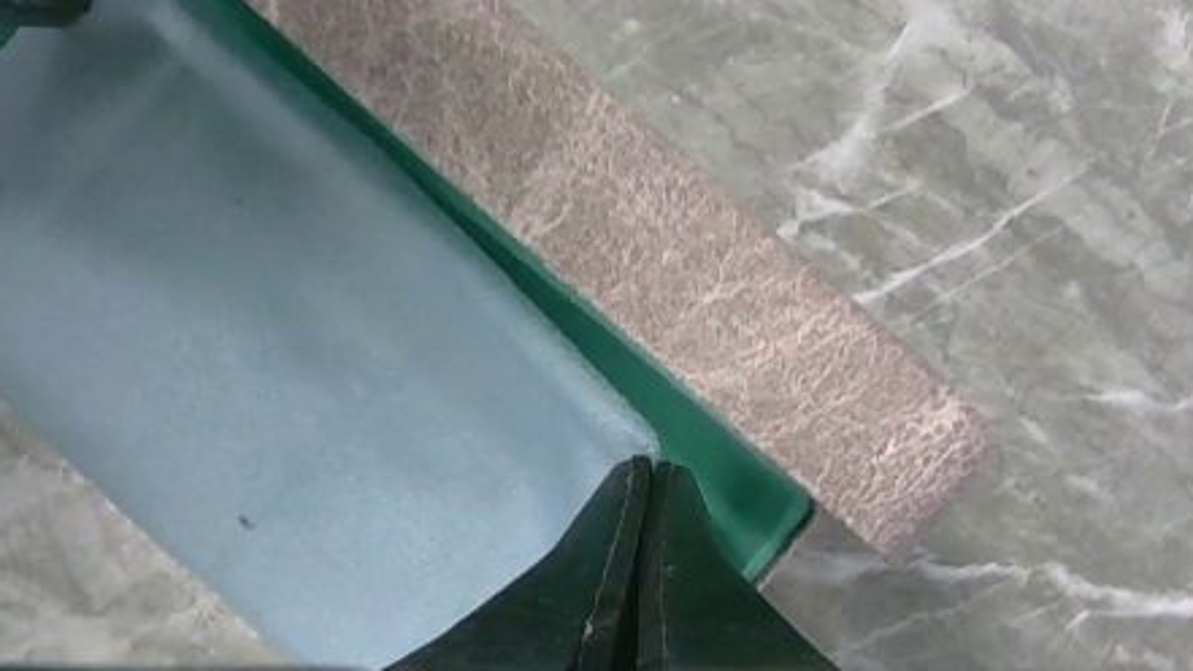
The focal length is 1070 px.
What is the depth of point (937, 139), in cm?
18.8
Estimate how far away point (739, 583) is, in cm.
10.2
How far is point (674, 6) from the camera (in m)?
0.189
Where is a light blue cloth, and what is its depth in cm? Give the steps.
Pixel: (136, 225)
Edge pixels: (84, 473), (395, 168)
Apparent size = √((395 - 84)² + (473 - 168)²) = 436 px
Actual size ≈ 6.9 cm
Distance from the camera = focal length × actual size / apparent size = 1070 × 6.9 / 436 = 16.9 cm
